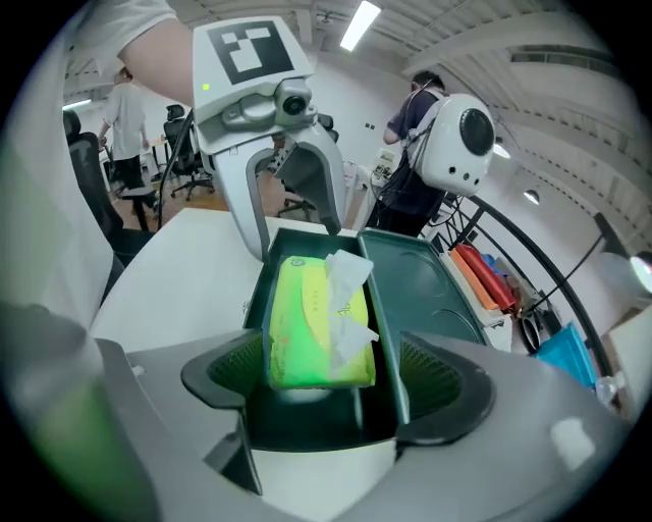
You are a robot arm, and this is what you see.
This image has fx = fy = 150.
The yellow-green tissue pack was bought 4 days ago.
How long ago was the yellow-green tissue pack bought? It was bought 4 days ago.
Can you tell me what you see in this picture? Your gripper is over a dark green tray holding a yellow-green pack of tissues on a white table, with another gripper above it and people and office chairs in the background.
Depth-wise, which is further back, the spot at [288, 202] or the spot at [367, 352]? The spot at [288, 202]
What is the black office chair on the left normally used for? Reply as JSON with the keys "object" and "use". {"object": "office chair", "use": "sitting on"}
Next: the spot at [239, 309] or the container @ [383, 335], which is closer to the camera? The container @ [383, 335]
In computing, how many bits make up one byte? Eight bits
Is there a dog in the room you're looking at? No, there's no dog in view.
